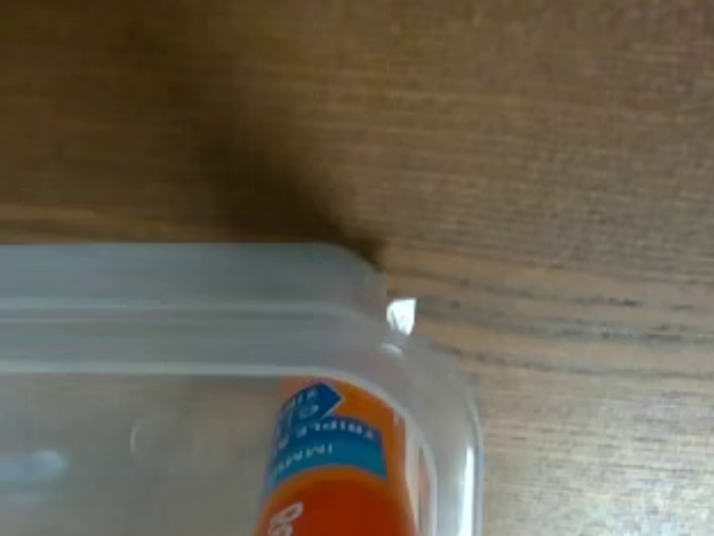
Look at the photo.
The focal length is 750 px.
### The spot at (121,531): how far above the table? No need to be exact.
0 millimeters

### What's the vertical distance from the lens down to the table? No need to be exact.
196 millimeters

